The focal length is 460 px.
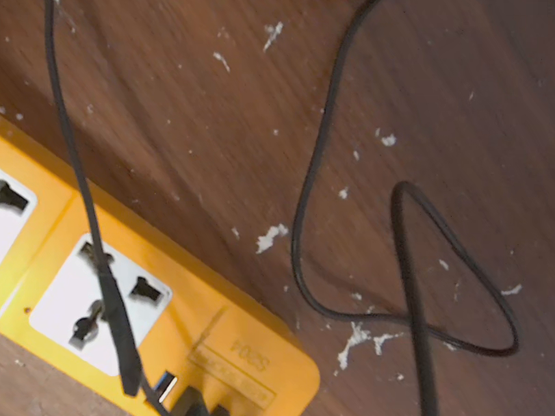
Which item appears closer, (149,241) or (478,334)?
(149,241)

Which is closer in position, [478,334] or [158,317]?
[158,317]

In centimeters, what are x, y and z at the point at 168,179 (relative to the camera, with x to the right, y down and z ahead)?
(-4.0, -1.0, 16.6)

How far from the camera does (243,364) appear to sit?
0.155 meters

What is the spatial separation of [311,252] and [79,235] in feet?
0.308

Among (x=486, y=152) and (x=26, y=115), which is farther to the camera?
(x=486, y=152)

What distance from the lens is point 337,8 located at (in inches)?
7.05

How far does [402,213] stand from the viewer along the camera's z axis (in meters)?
0.199

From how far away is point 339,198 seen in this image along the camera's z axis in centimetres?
19.1

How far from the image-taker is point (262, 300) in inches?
7.32

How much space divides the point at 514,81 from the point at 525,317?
91 millimetres

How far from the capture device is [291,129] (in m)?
0.180

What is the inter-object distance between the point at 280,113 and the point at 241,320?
2.82 inches

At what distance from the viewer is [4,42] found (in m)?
0.139

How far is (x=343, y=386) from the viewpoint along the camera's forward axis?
8.08 inches

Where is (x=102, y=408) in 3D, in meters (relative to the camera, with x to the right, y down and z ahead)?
(-0.069, 0.076, 0.172)

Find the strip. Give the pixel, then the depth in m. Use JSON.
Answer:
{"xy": [51, 237], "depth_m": 0.125}

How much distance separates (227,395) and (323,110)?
101 mm
